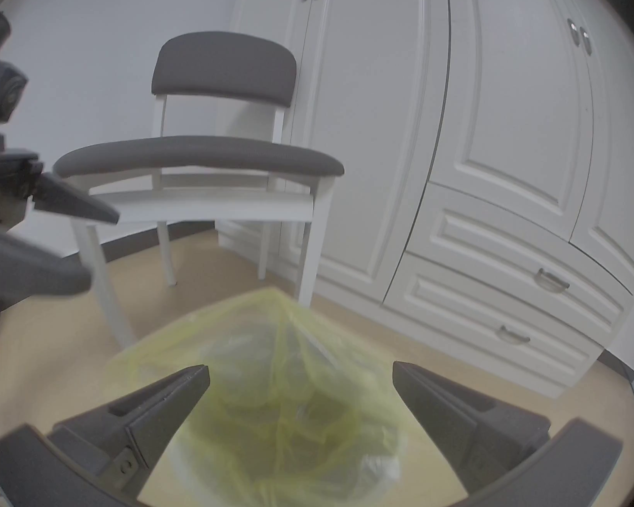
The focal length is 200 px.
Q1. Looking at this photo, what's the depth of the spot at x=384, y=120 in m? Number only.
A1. 0.435

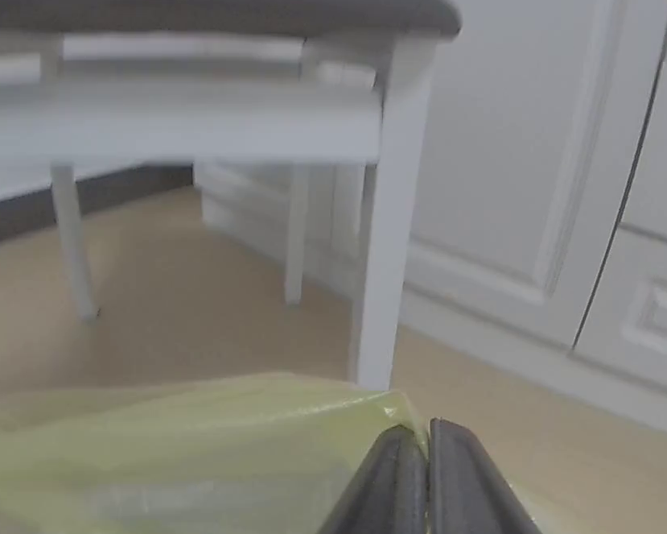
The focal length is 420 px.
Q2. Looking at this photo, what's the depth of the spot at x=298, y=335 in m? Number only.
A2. 0.626

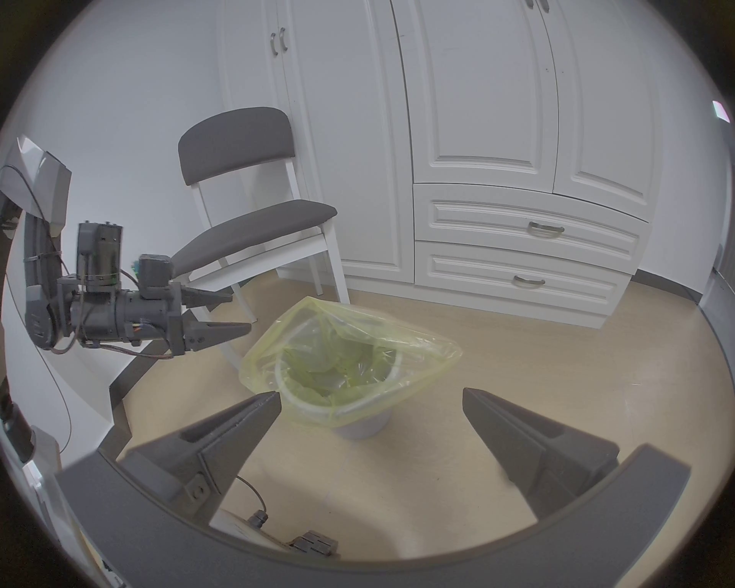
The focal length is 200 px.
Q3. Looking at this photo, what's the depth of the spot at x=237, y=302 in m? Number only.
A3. 0.970

